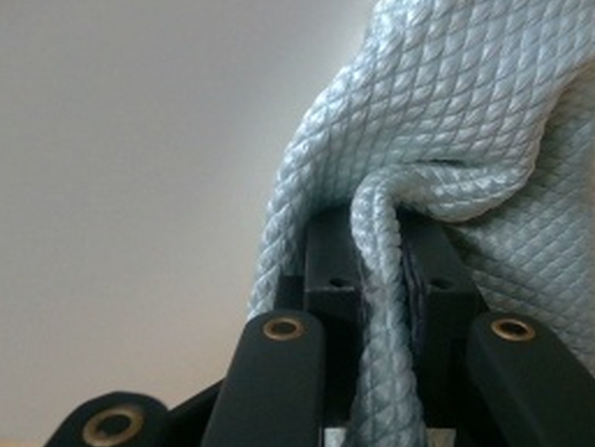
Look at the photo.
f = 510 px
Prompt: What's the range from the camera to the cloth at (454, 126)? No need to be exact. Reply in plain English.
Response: From the lens, the cloth at (454, 126) is about 9 cm away.

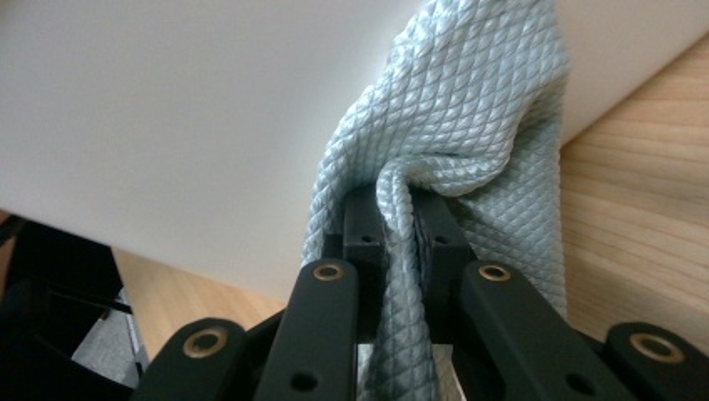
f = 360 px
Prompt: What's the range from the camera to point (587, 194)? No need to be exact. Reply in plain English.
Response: From the lens, point (587, 194) is about 13 cm away.

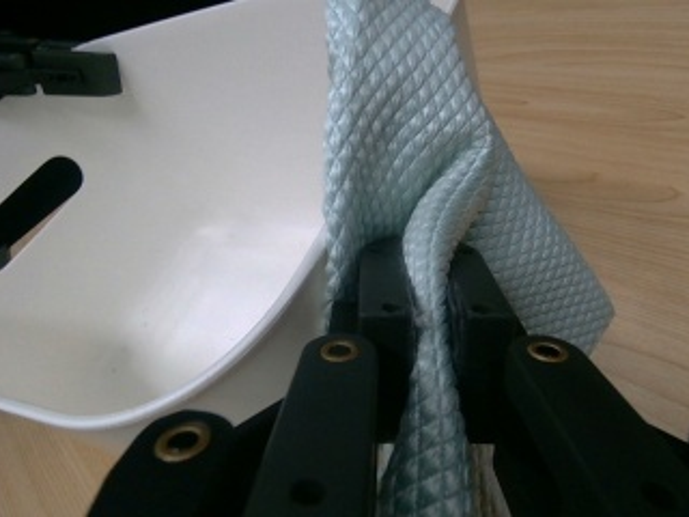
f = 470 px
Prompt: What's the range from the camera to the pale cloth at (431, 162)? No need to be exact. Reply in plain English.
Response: From the lens, the pale cloth at (431, 162) is about 11 cm away.

